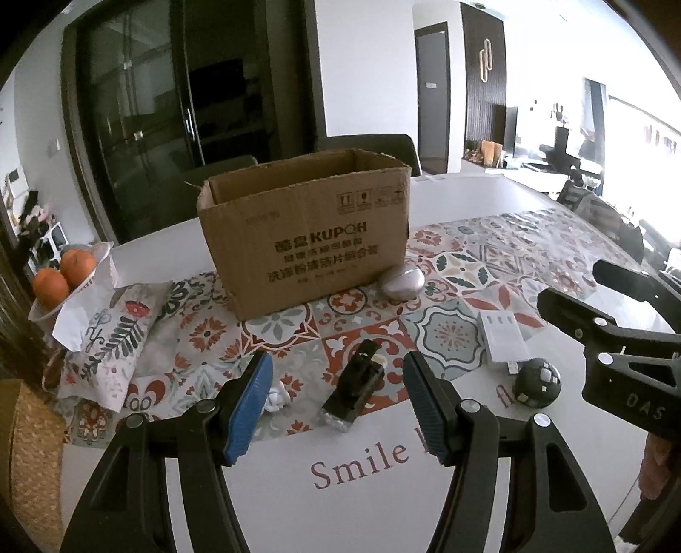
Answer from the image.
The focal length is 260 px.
Q1. distance from camera to the point at (250, 174)? Tell me briefly.
A1. Somewhere near 13 inches.

Q2. Work out which of the point at (273, 446) and the point at (460, 456) is closer to the camera. Answer in a sentence.
A2. The point at (460, 456) is closer.

Q3. What depth would a depth sensor at the camera report for the point at (323, 496)? Answer in a sentence.
A3. The camera is 6 inches from the point at (323, 496).

Q4. Is the point at (375, 171) more distant from the camera than 5 inches?
A4. Yes

Q5. closest to cam between the point at (161, 178) and the point at (227, 227)? Answer in a sentence.
A5. The point at (227, 227) is nearer the lens.

Q6. how far away is the point at (161, 178) from the point at (323, 496)
Tell me briefly.
A6. Just about 68 inches.

Q7. How far off is the point at (250, 174) from the point at (227, 227)? Tell me briefly.
A7. 6 inches

Q8. Measure the point at (375, 171) to the point at (460, 456), straight line. Tell me briefly.
A8. Just about 10 inches.

